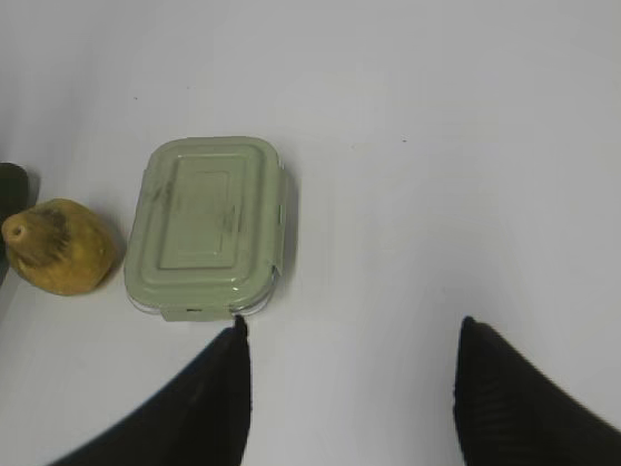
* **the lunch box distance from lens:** 38.4 cm
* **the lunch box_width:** 10.7 cm
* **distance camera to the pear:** 37.8 cm
